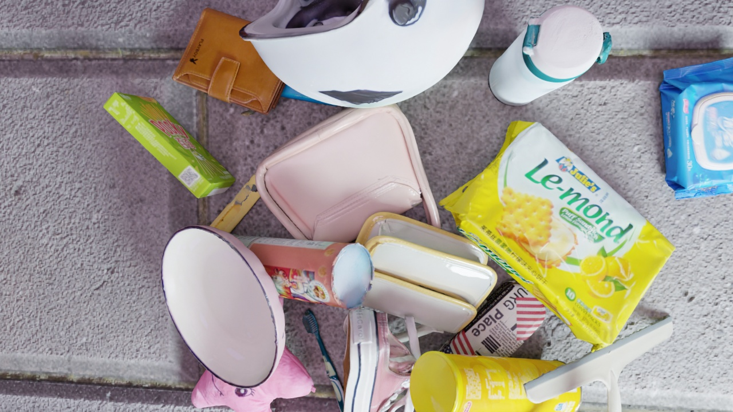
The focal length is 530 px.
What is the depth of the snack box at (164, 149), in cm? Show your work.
Edge pixels: (117, 92), (221, 192)
Physical size across the view ≈ 17.7 cm
Apparent size = √((221 − 117)² + (192 − 92)²) = 144 px
Depth = focal length × physical size / apparent size = 530 × 17.7 / 144 = 65.1 cm
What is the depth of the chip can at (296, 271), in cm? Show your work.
Edge pixels: (244, 244), (369, 253)
Physical size across the view ≈ 14.4 cm
Apparent size = √((369 − 244)² + (253 − 244)²) = 125 px
Depth = focal length × physical size / apparent size = 530 × 14.4 / 125 = 61.1 cm
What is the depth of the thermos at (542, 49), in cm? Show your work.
Edge pixels: (489, 88), (600, 23)
Physical size across the view ≈ 12.9 cm
Apparent size = √((600 − 489)² + (88 − 23)²) = 129 px
Depth = focal length × physical size / apparent size = 530 × 12.9 / 129 = 53.0 cm
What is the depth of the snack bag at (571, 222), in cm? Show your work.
Edge pixels: (488, 166), (639, 303)
Physical size across the view ≈ 23.2 cm
Apparent size = √((639 − 488)² + (303 − 166)²) = 204 px
Depth = focal length × physical size / apparent size = 530 × 23.2 / 204 = 60.3 cm
